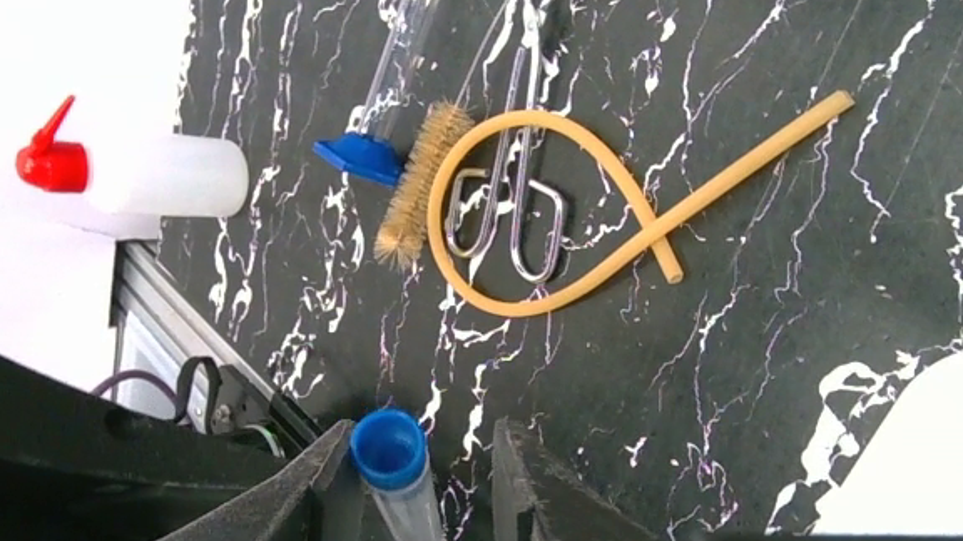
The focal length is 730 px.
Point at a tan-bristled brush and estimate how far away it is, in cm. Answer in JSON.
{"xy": [400, 241], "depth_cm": 40.7}
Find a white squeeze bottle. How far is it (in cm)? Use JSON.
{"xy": [144, 174], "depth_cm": 49.7}
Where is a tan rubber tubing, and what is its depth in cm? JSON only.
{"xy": [651, 237], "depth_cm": 30.5}
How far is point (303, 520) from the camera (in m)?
0.09
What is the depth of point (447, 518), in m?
0.43
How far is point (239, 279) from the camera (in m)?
0.57
